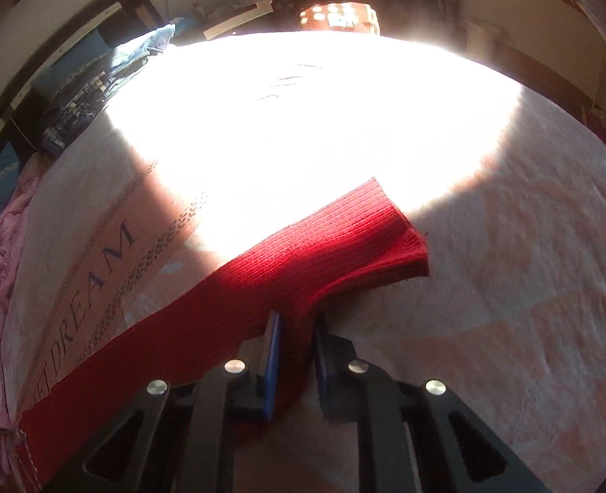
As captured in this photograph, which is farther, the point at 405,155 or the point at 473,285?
the point at 405,155

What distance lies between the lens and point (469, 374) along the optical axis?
0.10 m

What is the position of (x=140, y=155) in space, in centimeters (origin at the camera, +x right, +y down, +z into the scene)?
(-21.7, -12.5, 27.5)

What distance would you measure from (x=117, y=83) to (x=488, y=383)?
1222mm

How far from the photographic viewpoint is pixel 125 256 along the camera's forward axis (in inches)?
7.56

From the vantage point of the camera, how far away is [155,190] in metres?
0.22

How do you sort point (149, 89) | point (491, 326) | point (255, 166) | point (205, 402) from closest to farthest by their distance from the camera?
point (205, 402), point (491, 326), point (255, 166), point (149, 89)

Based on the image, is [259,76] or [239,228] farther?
[259,76]

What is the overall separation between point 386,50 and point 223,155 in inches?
10.28

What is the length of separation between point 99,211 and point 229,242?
0.23m

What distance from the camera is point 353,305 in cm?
12.9

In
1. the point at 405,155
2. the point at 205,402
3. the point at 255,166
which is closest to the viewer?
the point at 205,402

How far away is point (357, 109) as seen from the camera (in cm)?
19.8

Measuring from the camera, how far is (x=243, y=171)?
0.19 metres

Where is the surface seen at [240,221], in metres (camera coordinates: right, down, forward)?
(-0.043, -0.017, 0.171)

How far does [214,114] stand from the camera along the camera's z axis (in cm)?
26.1

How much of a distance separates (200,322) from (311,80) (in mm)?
265

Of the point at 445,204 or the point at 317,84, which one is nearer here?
the point at 445,204

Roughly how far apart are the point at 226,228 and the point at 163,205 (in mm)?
85

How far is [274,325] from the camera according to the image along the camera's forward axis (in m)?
0.10

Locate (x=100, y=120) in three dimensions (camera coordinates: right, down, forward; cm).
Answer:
(-60.9, -39.1, 51.3)

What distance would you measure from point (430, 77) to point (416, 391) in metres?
0.28

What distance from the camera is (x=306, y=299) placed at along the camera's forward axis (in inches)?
4.58
